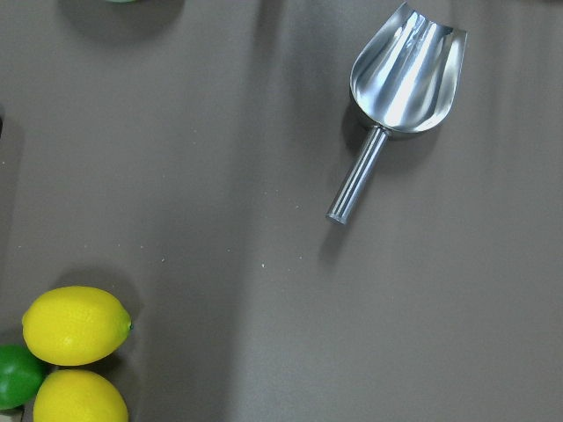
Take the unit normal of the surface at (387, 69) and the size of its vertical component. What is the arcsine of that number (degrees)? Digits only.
84
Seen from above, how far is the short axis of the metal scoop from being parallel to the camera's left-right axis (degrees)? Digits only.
28
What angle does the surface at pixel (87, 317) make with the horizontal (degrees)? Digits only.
27
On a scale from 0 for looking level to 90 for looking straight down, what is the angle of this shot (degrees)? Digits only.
85
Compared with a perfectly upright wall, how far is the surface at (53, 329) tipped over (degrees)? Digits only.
84
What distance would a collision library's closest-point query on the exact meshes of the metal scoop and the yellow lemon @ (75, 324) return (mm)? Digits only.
195
